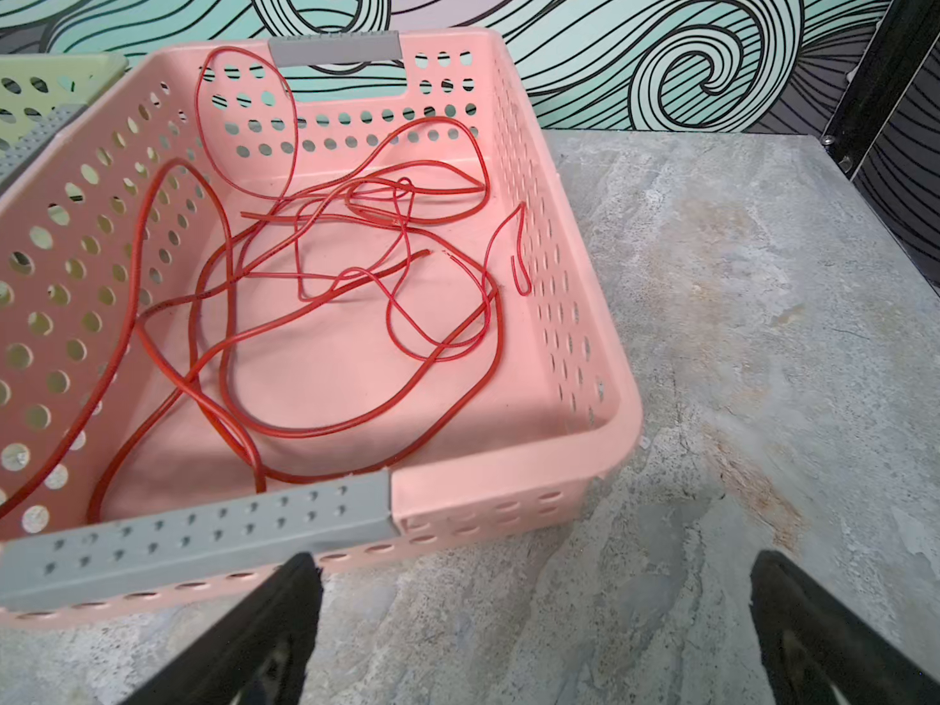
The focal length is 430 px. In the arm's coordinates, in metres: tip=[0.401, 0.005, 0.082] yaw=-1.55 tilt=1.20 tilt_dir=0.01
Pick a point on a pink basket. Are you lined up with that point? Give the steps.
Pink basket: at (501, 472)
Going straight down, the gripper lands at: (521, 645)
Error right in the picture ~ -0.007 m
Error up in the picture ~ 0.024 m
Picture right, in the arm's axes = (cos(yaw), sin(yaw)) = (cos(-1.55), sin(-1.55)) = (0.021, -1.000)
Picture up, in the arm's axes = (-sin(yaw), cos(yaw)) = (1.000, 0.021)
Move = error right * picture right + error up * picture up = -0.007 * (0.021, -1.000) + 0.024 * (1.000, 0.021) = (0.024, 0.008) m
Goal = tip + move = (0.401, 0.005) + (0.024, 0.008) = (0.425, 0.013) m
Distance to move = sqrt(0.024**2 + 0.008**2) = 0.025 m
Lined up (within 0.02 m)? 0.025 >= 0.02, so no
